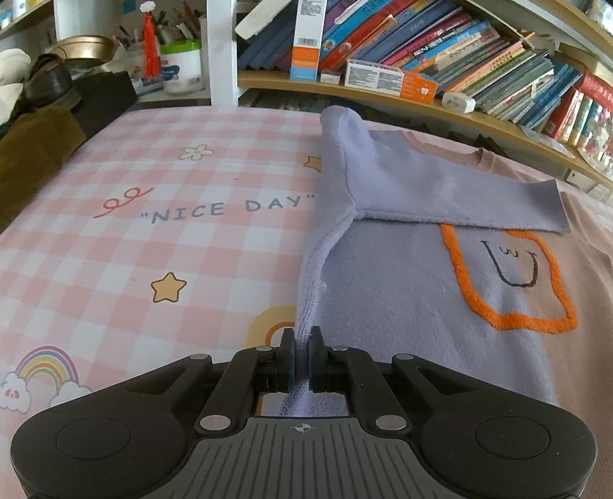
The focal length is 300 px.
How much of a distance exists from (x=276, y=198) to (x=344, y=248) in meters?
0.088

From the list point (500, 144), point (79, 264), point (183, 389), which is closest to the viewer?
point (183, 389)

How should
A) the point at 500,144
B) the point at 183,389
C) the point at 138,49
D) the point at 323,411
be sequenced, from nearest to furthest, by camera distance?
the point at 183,389 → the point at 323,411 → the point at 138,49 → the point at 500,144

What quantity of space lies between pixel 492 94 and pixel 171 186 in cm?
53.1

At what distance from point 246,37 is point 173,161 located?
0.201 m

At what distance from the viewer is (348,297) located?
0.176 m

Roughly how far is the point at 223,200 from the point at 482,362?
23.2 centimetres

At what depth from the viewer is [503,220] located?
249mm

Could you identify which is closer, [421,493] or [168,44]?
[421,493]

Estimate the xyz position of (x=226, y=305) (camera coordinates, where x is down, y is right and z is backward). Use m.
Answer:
(0.035, -0.050, -0.180)

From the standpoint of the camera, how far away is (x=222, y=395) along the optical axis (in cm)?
6.7

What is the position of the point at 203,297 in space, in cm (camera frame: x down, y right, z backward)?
(3.0, -6.6, -18.2)

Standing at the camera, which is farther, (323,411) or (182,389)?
(323,411)

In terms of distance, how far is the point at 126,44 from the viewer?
480mm

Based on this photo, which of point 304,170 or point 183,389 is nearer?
point 183,389

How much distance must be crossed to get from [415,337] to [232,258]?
13.1 centimetres

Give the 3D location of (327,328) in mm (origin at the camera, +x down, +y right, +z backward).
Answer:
(43, 12, -161)

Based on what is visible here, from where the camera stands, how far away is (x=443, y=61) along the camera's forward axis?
40.0 centimetres

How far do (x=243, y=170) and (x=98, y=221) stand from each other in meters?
0.149

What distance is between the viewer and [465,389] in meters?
0.069

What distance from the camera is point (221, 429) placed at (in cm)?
5.4

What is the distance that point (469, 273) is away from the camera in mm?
195

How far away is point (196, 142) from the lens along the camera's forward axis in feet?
1.071
